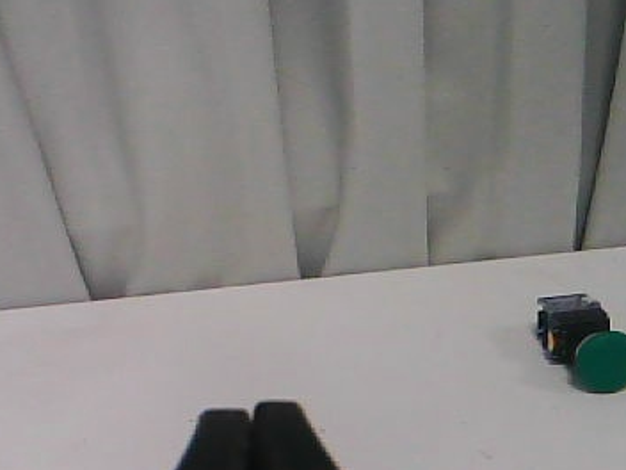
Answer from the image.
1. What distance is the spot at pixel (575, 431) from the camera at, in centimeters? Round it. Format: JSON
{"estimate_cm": 49}
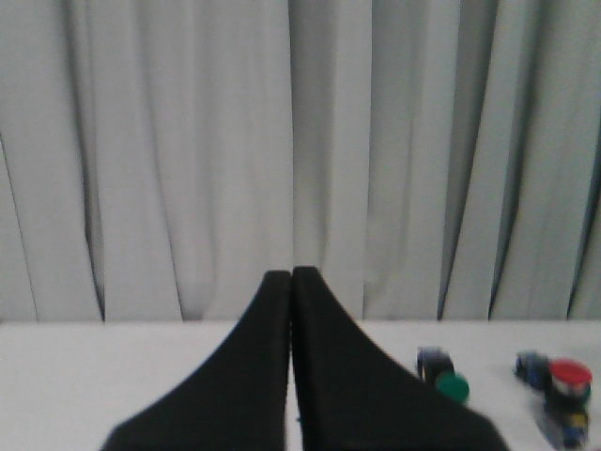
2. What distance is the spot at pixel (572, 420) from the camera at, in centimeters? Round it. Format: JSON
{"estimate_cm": 46}
